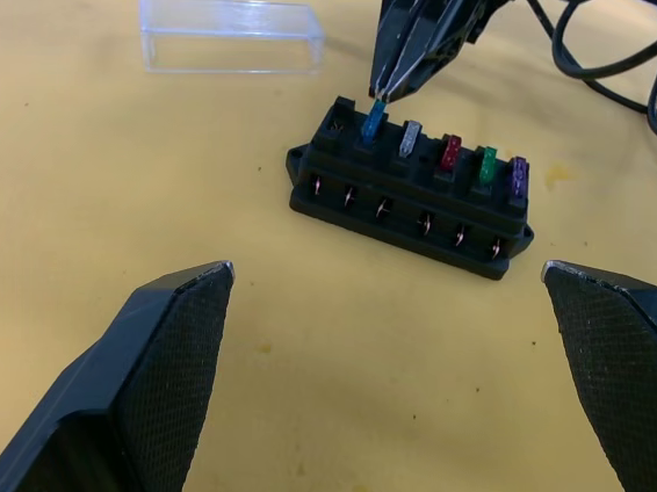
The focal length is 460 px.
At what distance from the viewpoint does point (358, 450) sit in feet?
0.461

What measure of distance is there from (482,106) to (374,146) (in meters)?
0.112

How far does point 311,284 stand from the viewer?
0.177 metres

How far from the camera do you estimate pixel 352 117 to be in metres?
0.196

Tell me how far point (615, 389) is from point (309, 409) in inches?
3.68

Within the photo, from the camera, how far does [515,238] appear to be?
18.4 centimetres

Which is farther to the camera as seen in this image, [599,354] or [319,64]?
[319,64]

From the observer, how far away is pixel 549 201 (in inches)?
9.10

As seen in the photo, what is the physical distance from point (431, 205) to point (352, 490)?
0.108 m

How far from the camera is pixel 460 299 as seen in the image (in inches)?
7.31

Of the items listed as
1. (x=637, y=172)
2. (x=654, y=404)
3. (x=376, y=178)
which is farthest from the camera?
(x=637, y=172)

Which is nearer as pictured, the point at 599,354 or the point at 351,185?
the point at 599,354

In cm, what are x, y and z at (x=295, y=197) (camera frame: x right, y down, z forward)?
(-1.4, -2.0, 19.1)

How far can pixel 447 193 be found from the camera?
183 mm

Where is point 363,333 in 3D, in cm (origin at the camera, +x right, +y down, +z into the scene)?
(1.3, 3.2, 16.7)

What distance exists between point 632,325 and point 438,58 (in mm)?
136

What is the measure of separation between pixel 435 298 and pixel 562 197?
105 mm

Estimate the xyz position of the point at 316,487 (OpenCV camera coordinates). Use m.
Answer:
(-0.004, 0.070, 0.132)

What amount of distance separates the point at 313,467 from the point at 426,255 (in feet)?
0.318

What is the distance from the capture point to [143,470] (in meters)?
0.064

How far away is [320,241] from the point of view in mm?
190

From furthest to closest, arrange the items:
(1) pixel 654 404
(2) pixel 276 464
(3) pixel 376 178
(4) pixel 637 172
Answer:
(4) pixel 637 172
(3) pixel 376 178
(2) pixel 276 464
(1) pixel 654 404

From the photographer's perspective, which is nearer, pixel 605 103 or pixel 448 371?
pixel 448 371
